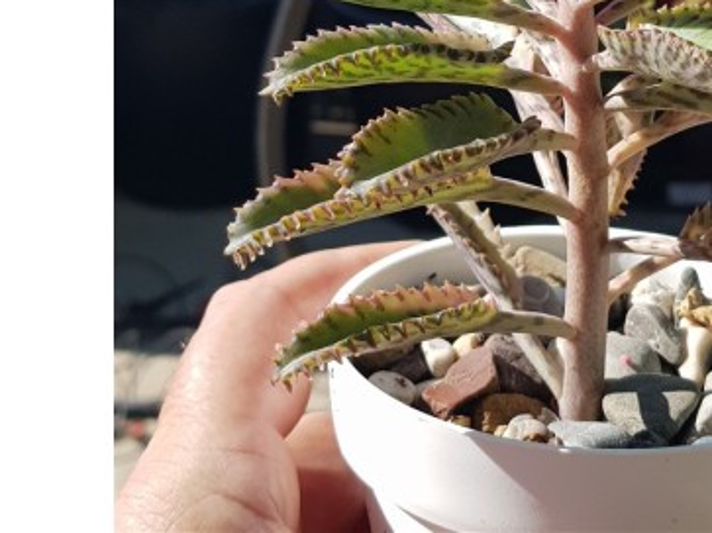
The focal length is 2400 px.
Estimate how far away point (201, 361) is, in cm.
58.4
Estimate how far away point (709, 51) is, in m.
0.484
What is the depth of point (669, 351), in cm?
57.8
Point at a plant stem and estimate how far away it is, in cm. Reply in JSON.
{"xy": [581, 167], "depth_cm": 53.8}
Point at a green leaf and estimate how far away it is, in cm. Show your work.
Location: (403, 175)
Endpoints: (230, 226), (567, 136)
Apparent span = √((567 - 230)² + (226 - 136)²) = 349 px
Physical span ≈ 7.4 cm
Depth = focal length × physical span / apparent span = 2400 × 7.4 / 349 = 50.9 cm
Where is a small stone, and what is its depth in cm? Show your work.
Location: (650, 404)
Endpoints: (601, 404), (697, 404)
Apparent span = 697 - 601 = 96 px
Physical span ≈ 2.2 cm
Depth = focal length × physical span / apparent span = 2400 × 2.2 / 96 = 55.0 cm
